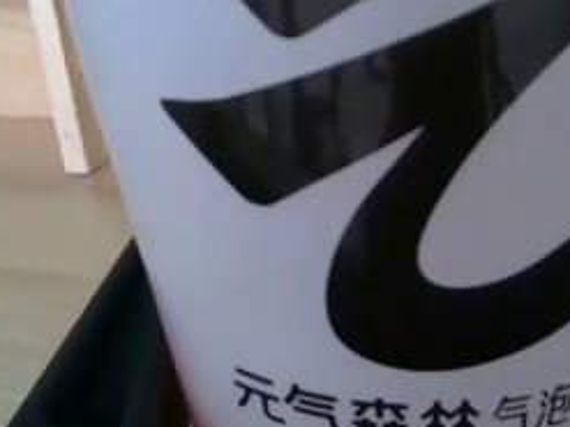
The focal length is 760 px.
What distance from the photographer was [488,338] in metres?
0.067

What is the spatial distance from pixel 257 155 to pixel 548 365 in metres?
0.034

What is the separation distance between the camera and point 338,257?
0.065 meters

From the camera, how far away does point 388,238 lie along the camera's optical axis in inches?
2.46

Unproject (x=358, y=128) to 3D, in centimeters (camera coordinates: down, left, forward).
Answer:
(-0.6, -0.6, 5.8)

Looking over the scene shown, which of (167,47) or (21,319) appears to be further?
(21,319)

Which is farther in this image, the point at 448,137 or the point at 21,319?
the point at 21,319

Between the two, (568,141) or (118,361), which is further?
(118,361)

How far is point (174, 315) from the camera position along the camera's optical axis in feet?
0.272

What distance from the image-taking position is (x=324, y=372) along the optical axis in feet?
0.236

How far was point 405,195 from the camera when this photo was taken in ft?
0.198

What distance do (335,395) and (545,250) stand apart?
0.025 metres

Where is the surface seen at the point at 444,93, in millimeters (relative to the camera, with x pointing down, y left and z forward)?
(-9, -12, 56)

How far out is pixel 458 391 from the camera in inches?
2.76

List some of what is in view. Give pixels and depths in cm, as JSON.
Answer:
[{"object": "bottle", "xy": [432, 162], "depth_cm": 5.9}]

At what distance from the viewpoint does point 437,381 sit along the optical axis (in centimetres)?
7.0

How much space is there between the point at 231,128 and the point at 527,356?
0.034m
